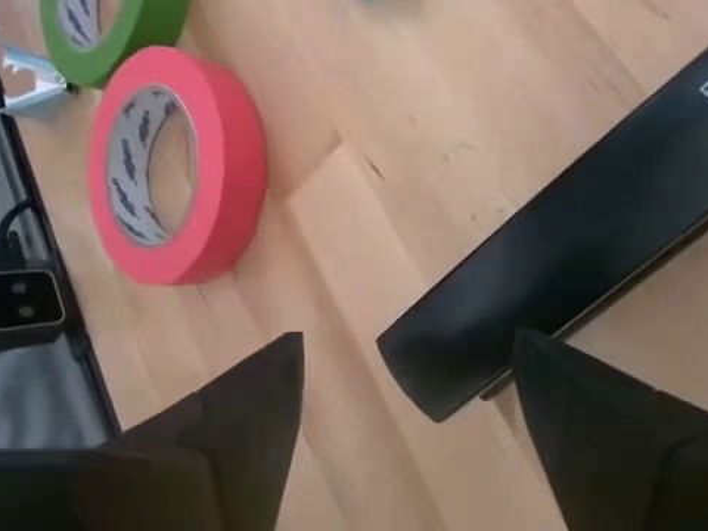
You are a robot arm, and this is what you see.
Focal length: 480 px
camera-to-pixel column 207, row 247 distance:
22 cm
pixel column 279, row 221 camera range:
23 cm
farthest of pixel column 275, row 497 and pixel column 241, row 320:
pixel column 241, row 320
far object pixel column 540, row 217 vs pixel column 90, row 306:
pixel column 90, row 306
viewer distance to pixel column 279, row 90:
22 cm
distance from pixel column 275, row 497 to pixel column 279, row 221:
16 cm
